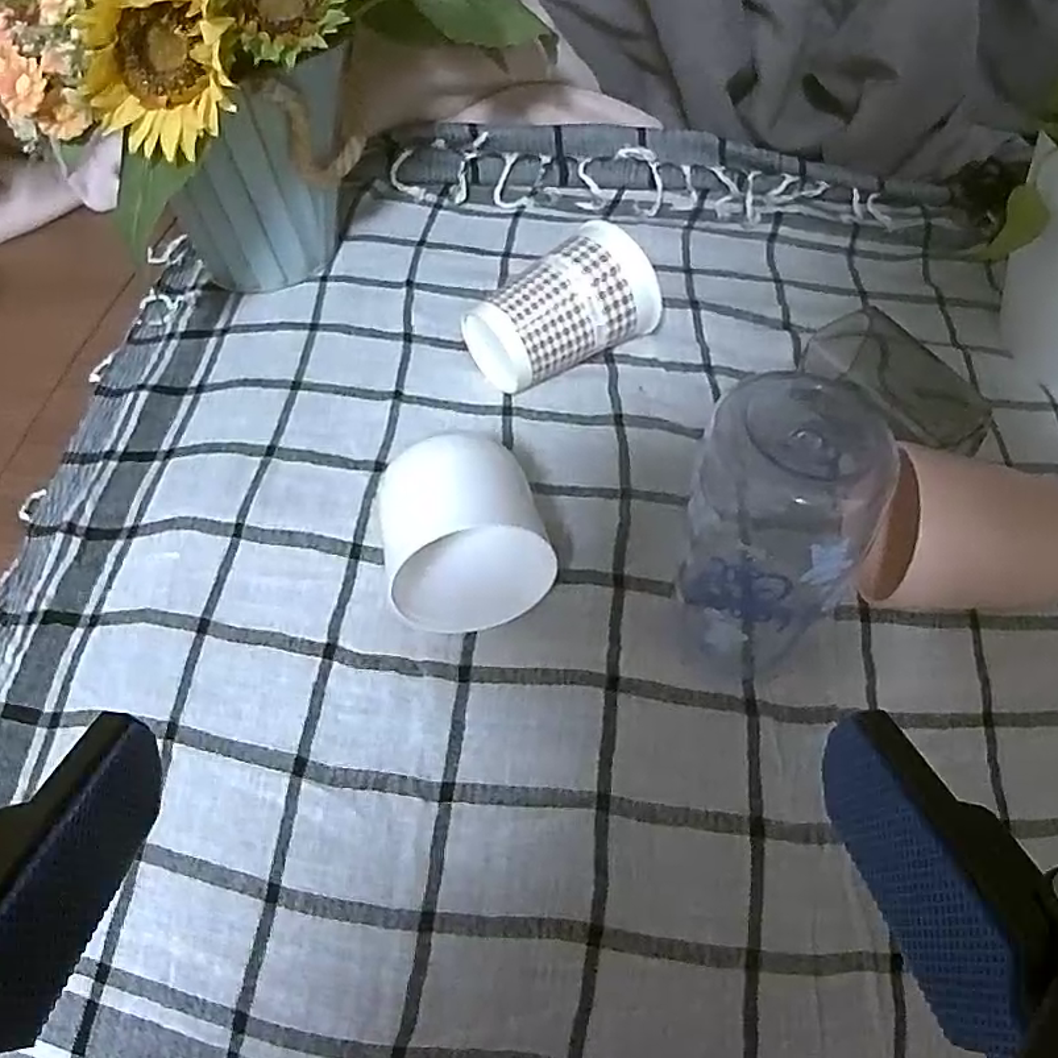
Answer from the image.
> What 3D move in camera directions (left/right, up/down, forward/back) takes the checked cloth at column 518, row 911 to the position of the patterned paper cup at column 592, row 293? In centimeters, please. Round it.
right 4; up 25; forward 15
> The gripper's maximum opening is 10 cm. Is the white cup at column 468, row 554 narrow enough to go between the fingers?
Yep.
> Check this for me: is the patterned paper cup at column 592, row 293 wider than 10 cm?
Nope.
> To get to the patterned paper cup at column 592, row 293, what vertical direction in the photo does the white cup at column 468, row 554 need to move in?
up
